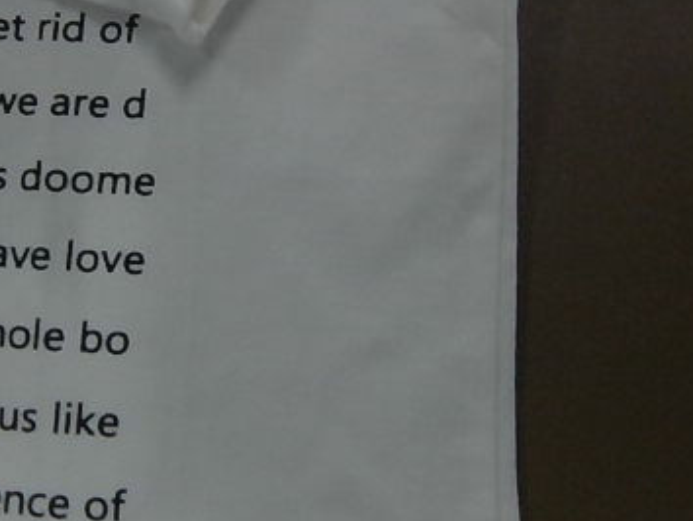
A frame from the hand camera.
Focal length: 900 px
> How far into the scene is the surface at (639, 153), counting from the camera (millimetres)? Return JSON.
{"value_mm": 249}
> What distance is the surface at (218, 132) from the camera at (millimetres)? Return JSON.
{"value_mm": 252}
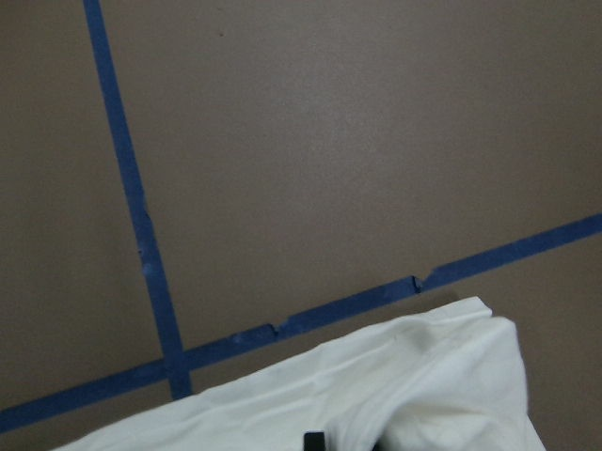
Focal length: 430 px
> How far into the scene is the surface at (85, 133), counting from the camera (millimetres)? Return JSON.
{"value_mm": 250}
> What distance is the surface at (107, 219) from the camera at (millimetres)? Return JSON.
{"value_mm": 231}
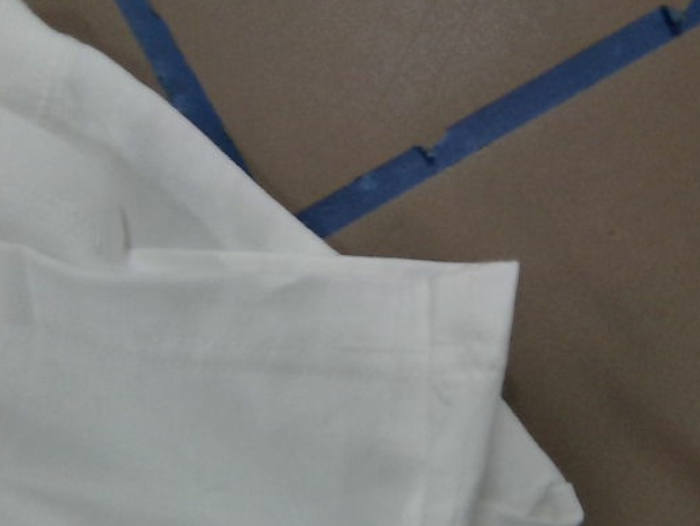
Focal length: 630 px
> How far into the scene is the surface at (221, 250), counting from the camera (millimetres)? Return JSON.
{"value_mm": 173}
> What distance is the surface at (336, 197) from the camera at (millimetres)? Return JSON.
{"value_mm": 171}
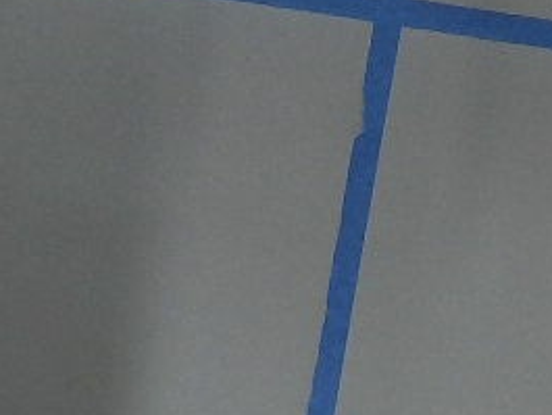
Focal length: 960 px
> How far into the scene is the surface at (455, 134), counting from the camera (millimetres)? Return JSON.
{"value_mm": 352}
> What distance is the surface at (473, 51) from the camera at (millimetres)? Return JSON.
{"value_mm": 353}
